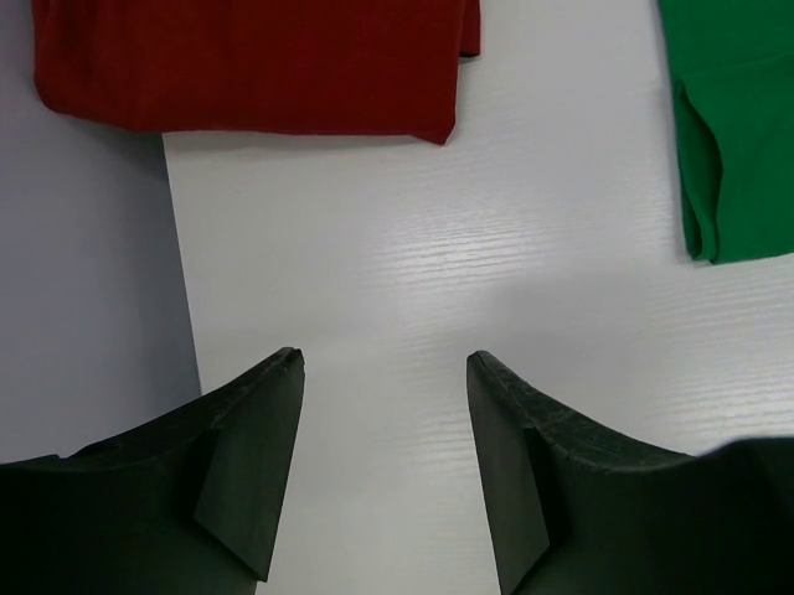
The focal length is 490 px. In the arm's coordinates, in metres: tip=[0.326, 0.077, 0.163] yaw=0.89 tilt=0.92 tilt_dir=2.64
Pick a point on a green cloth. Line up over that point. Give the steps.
Green cloth: at (728, 46)
Where the gripper would land: (448, 331)
Gap right in the image ~ 0.152 m
Gap up in the image ~ 0.153 m
Image right, in the arm's axes = (cos(yaw), sin(yaw)) = (cos(0.89), sin(0.89)) = (0.629, 0.777)
Image up, in the arm's axes = (-sin(yaw), cos(yaw)) = (-0.777, 0.629)
Move = gap right * image right + gap up * image up = 0.152 * (0.629, 0.777) + 0.153 * (-0.777, 0.629) = (-0.023, 0.214) m
Target = tip + move = (0.326, 0.077) + (-0.023, 0.214) = (0.303, 0.291) m
Distance to move = sqrt((-0.023)**2 + 0.214**2) = 0.215 m
Already lined up (within 0.02 m)? 0.215 >= 0.02, so no
